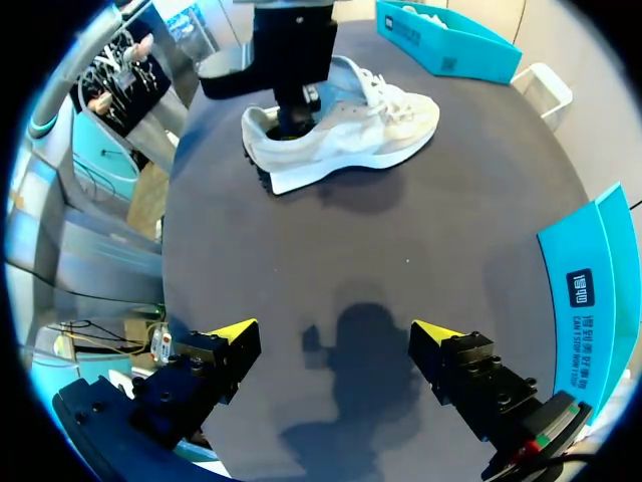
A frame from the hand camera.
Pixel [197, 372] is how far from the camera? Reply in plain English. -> 54 mm from the camera.
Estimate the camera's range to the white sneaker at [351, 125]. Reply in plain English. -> I'd estimate 210 mm.
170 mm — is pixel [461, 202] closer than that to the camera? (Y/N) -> N
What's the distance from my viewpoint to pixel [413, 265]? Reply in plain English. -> The depth is 247 mm.
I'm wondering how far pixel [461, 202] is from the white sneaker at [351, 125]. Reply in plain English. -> The distance is about 184 mm.
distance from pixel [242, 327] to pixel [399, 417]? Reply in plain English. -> It comes to 248 mm.
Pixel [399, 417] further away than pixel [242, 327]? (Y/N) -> Y
